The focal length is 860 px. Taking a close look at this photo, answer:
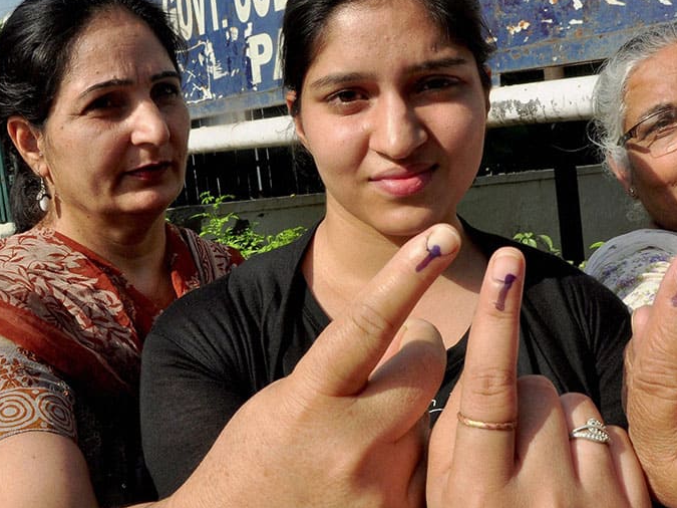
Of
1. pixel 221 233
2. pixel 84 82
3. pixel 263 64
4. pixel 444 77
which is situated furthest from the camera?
pixel 221 233

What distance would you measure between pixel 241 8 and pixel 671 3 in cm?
224

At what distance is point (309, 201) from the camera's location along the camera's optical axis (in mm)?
6035

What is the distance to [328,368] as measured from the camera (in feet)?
2.66

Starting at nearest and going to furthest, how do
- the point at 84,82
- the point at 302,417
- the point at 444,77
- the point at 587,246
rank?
the point at 302,417 < the point at 444,77 < the point at 84,82 < the point at 587,246

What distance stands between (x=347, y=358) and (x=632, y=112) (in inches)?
55.9

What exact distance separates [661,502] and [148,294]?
48.7 inches

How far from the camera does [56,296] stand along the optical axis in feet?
5.56

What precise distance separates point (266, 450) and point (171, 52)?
1351 millimetres

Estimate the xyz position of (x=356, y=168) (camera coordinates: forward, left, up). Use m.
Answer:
(1.30, -0.03, 0.13)

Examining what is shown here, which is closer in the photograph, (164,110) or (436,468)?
(436,468)

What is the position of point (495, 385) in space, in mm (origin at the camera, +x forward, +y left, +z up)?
(839, -155, -129)

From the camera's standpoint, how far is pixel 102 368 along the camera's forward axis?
1.60 m

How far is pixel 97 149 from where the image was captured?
1786mm

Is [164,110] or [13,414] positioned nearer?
[13,414]

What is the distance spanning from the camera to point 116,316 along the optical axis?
5.74 feet

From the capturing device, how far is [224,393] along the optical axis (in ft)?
3.99

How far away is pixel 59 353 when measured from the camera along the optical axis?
5.11 feet

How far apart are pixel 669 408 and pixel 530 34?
1905 millimetres

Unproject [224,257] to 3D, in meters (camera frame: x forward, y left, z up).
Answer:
(2.18, 0.29, -0.01)

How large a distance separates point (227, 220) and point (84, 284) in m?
3.56

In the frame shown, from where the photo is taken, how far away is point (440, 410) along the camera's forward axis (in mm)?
1243

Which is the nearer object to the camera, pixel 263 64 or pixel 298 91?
pixel 298 91
